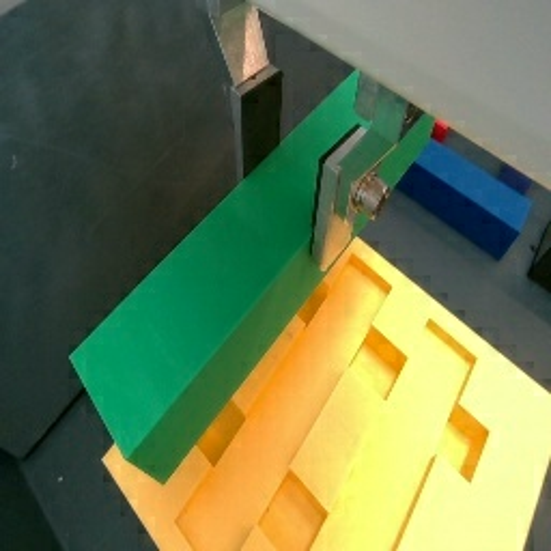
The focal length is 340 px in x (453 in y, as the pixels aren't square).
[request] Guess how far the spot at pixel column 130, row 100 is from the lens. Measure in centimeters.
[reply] 30.3 cm.
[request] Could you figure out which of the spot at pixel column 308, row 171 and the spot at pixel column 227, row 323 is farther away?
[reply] The spot at pixel column 308, row 171.
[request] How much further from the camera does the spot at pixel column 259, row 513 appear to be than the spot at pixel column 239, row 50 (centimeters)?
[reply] 9.8 cm.
